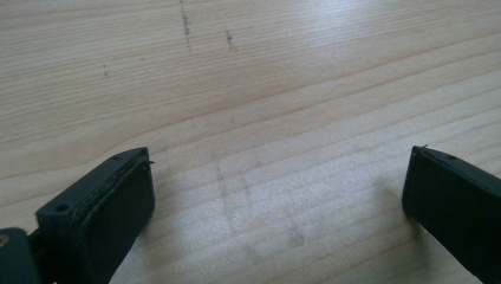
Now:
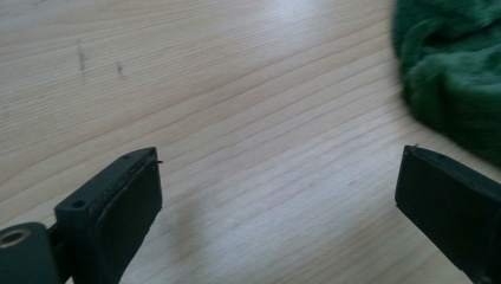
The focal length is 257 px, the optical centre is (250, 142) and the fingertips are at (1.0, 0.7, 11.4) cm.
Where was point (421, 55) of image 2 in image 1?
out of view
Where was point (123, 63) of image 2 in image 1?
[233, 32]
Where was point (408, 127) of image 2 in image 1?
out of view
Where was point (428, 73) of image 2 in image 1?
out of view
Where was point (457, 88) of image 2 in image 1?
out of view
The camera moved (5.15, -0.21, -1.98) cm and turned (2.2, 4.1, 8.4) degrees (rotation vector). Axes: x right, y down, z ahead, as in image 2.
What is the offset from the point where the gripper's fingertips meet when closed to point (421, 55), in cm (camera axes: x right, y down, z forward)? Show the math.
Same point in image 1: out of view, so can't triangulate
Depth by eye ≈ 14.5 cm
Right of the camera = (x - centre x) · depth / focal length = (421 - 250) · 14.5 / 257 = 9.6 cm
Down from the camera = (y - centre y) · depth / focal length = (55 - 142) · 14.5 / 257 = -4.9 cm
From the fingertips = (right, down, depth) - fingertips = (9.6, -4.9, 14.5) - (1.0, 0.7, 11.4) = (8.6, -5.6, 3.1) cm
Between the fingers? no
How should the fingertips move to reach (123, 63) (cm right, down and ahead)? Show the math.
Same point in image 1: (233, 32)
Lens distortion: small
With the camera's turn undone = (233, 32) rotated by (-2.2, -4.1, -8.4) degrees = (200, 47)
Shift in x = 200 - 123 = 77 px
Pixels from centre = 200 - 250 = -50 px
Depth = (focal length · move right - pixels from centre · move ahead) / shift = (257 · 5.15 - (-50) · (-1.98)) / 77 = (1323.55 - 99) / 77 = 1224.55 / 77 = 15.9 cm
Right of the camera = (x - centre x) · depth / focal length = (123 - 250) · 15.9 / 257 = -7.9 cm
Down from the camera = (y - centre y) · depth / focal length = (63 - 142) · 15.9 / 257 = -4.9 cm
From the fingertips = (right, down, depth) - fingertips = (-7.9, -4.9, 15.9) - (1.0, 0.7, 11.4) = (-8.9, -5.6, 4.5) cm
Between the fingers? no
